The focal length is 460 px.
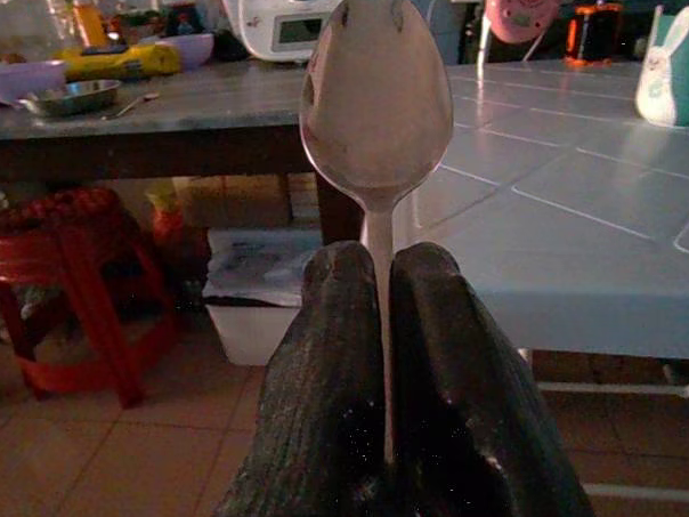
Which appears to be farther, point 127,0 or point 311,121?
point 127,0

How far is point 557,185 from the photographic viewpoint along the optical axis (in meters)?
0.308

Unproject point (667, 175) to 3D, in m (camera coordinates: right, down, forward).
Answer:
(0.220, -0.057, 0.314)

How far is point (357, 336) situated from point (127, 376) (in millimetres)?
1153

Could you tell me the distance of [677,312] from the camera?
0.642 feet

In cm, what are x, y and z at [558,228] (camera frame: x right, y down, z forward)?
(11.8, -1.7, 25.6)

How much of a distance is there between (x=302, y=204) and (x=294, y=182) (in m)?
0.065

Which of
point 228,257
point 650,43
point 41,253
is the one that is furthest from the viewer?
point 228,257

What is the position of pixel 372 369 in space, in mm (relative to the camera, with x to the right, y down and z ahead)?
(4, 15, 62)

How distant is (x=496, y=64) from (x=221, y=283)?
28.54 inches

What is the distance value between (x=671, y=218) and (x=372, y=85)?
0.226 m

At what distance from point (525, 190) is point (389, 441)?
266mm

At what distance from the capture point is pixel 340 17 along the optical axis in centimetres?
11.7

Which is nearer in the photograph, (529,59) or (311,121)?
(311,121)

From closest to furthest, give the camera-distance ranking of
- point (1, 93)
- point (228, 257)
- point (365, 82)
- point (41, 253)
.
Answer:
1. point (365, 82)
2. point (1, 93)
3. point (41, 253)
4. point (228, 257)

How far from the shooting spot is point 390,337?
8.3cm

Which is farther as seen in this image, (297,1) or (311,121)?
(297,1)

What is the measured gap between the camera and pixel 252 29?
35.73 inches

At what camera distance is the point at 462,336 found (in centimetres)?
6.6

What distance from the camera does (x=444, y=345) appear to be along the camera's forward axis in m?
0.065

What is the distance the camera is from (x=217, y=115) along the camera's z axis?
1.935 ft

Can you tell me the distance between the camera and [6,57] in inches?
44.32

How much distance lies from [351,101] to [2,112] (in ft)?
2.921
